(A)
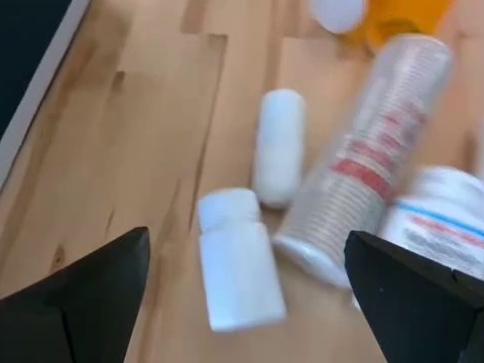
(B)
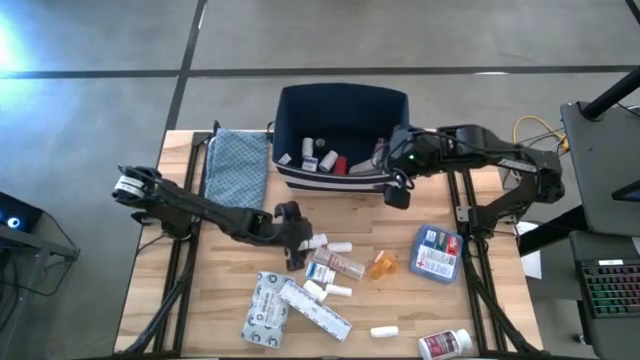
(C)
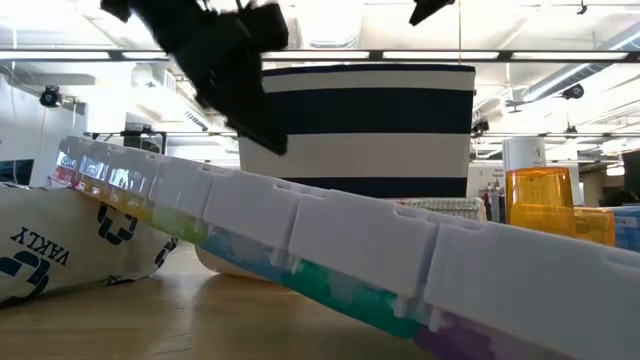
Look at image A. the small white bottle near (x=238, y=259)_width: 1.6 in
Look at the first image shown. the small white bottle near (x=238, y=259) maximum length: 3.2 in
